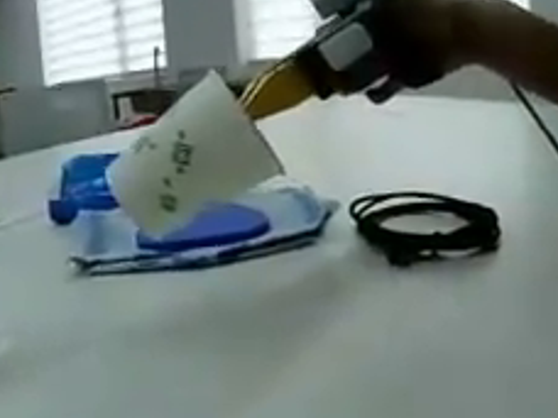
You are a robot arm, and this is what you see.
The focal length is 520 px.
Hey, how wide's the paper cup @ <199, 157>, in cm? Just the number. 5.3
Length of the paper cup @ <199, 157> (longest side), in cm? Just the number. 8.3
